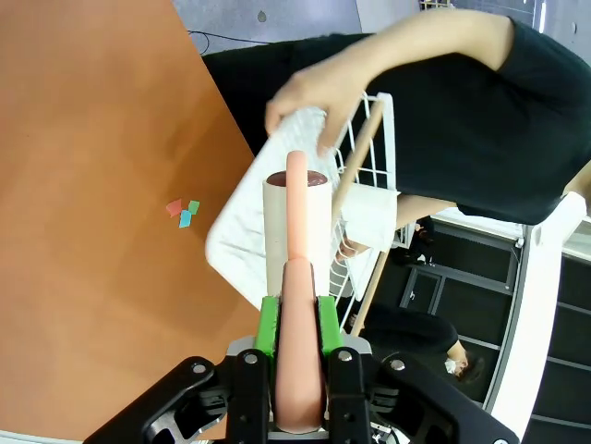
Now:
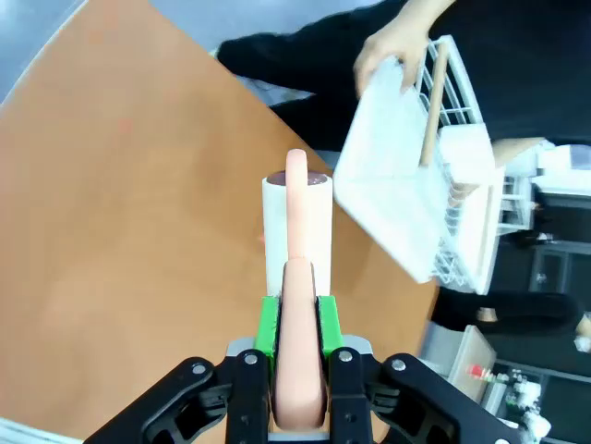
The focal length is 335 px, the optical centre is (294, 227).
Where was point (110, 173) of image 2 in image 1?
[26, 98]
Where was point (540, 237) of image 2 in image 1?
[419, 258]
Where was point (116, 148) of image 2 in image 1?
[41, 70]
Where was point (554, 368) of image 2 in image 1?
hidden
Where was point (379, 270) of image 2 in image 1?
hidden
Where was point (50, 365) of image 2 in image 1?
out of view
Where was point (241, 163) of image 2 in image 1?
[165, 121]
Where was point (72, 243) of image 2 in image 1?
out of view
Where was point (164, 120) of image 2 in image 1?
[100, 53]
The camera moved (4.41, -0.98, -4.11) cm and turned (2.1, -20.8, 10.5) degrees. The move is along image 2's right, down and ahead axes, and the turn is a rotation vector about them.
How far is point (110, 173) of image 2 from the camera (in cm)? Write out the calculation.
Same point in image 1: (26, 98)
Lens distortion: too large to triangulate
Depth ≈ 37.0 cm
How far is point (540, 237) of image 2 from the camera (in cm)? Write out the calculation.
Same point in image 1: (419, 258)
Lens distortion: too large to triangulate
Depth ≈ 403.2 cm
